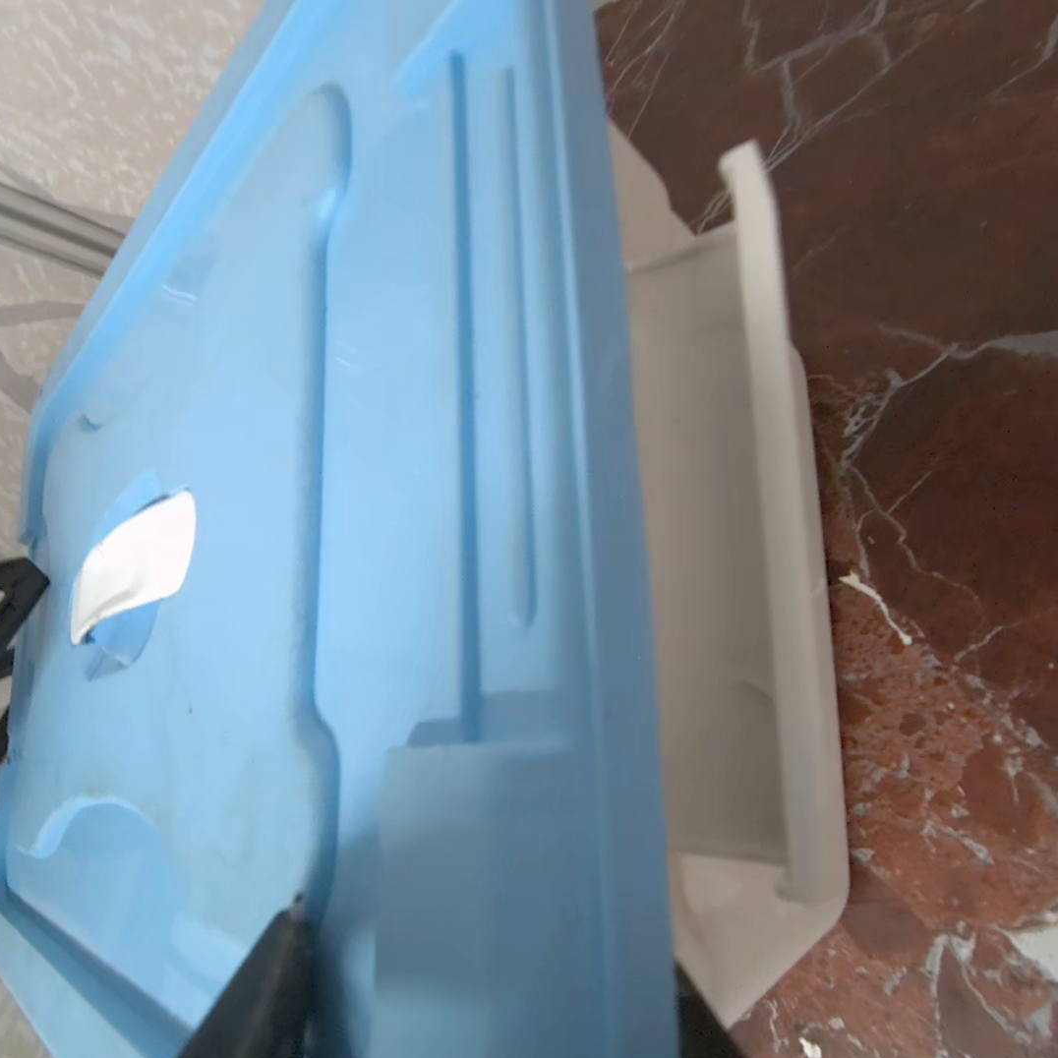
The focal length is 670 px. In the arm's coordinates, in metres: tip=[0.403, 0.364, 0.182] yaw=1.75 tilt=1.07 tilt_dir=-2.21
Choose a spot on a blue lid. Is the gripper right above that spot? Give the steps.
Blue lid: at (368, 724)
Spot straight below the gripper: (443, 943)
Gap right in the image ≈ -0.005 m
Gap up in the image ≈ 0.028 m
Image right, in the arm's axes = (cos(yaw), sin(yaw)) = (cos(1.75), sin(1.75)) = (-0.178, 0.984)
Image up, in the arm's axes = (-sin(yaw), cos(yaw)) = (-0.984, -0.178)
Move = gap right × image right + gap up × image up = -0.005 × (-0.178, 0.984) + 0.028 × (-0.984, -0.178) = (-0.027, -0.010) m
Goal = tip + move = (0.403, 0.364) + (-0.027, -0.010) = (0.376, 0.354) m
Distance to move = √((-0.027)² + (-0.010)²) = 0.029 m
Lined up (within 0.02 m)? 0.029 ≥ 0.02, so no
